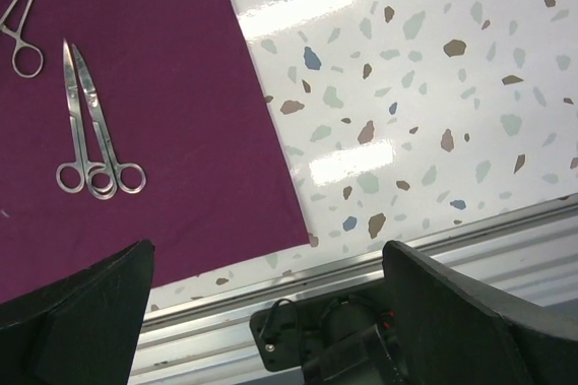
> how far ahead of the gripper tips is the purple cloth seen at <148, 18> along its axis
9.9 in
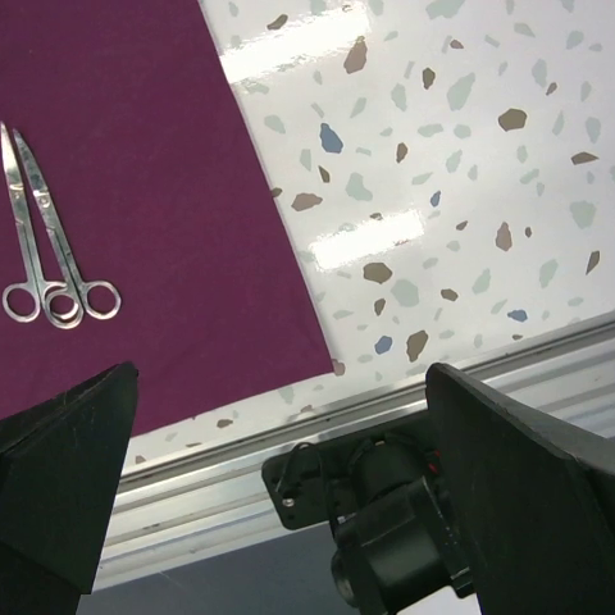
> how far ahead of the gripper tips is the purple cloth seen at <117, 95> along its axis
9.1 in
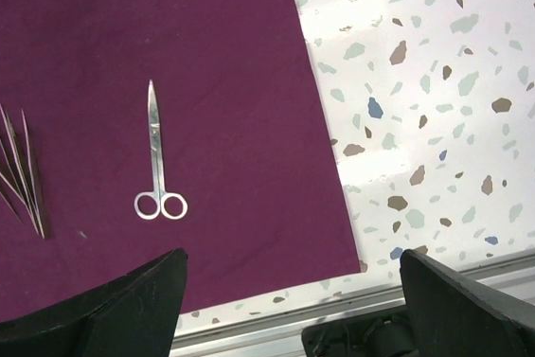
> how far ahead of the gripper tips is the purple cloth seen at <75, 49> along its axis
9.7 in
